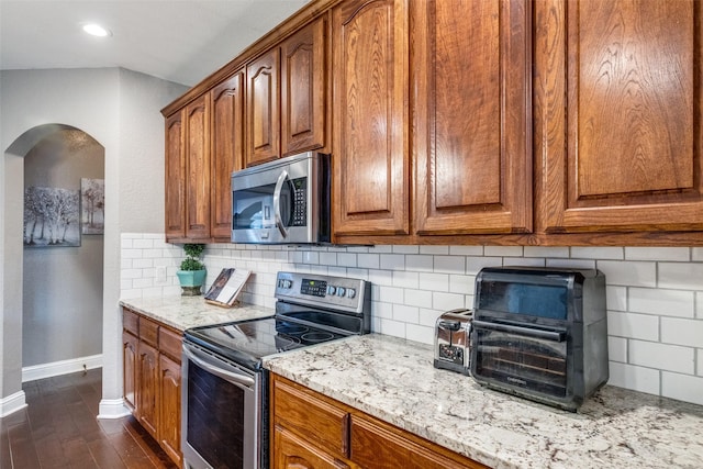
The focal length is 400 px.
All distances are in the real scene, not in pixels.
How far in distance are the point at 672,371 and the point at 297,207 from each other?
137 centimetres

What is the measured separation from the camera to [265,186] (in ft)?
6.23

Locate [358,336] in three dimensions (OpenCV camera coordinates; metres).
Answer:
(0.03, 0.47, 1.81)

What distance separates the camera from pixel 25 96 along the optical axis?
293 cm

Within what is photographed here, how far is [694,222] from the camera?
2.73 ft

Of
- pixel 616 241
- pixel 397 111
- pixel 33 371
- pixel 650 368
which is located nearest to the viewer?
pixel 616 241

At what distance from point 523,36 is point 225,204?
70.5 inches

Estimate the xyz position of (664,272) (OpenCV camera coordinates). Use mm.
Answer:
(874, 108, 1108)

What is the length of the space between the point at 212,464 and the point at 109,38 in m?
2.52

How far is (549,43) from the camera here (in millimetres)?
1035

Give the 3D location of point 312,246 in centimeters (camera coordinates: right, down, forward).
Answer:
(-21, 6, 210)

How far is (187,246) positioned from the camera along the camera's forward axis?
3.20 metres

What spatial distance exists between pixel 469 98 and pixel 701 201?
2.08 ft

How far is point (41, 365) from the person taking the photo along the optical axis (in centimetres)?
367

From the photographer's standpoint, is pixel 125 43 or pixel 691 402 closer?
pixel 691 402

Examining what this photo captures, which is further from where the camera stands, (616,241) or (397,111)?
(397,111)

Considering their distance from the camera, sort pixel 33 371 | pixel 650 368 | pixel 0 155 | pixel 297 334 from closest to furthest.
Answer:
pixel 650 368
pixel 297 334
pixel 0 155
pixel 33 371

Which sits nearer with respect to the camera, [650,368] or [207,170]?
[650,368]

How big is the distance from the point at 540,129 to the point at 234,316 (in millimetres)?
1863

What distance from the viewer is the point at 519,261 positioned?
4.65 feet

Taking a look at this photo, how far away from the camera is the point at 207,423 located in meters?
1.81

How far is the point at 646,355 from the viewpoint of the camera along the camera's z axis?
114 centimetres

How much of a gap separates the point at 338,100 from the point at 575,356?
4.04ft
